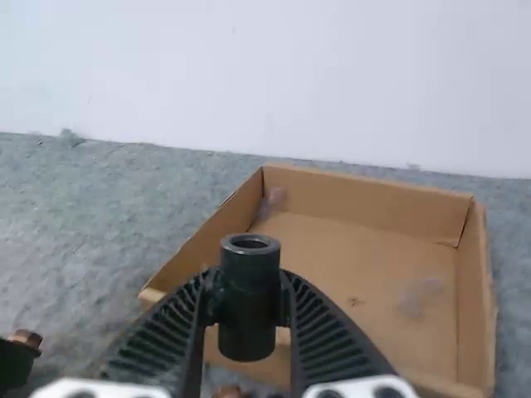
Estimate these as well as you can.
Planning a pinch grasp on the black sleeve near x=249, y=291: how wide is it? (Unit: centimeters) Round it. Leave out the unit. 2
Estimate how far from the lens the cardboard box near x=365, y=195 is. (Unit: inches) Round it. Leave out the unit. 11
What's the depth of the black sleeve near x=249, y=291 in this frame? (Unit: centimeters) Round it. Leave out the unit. 11
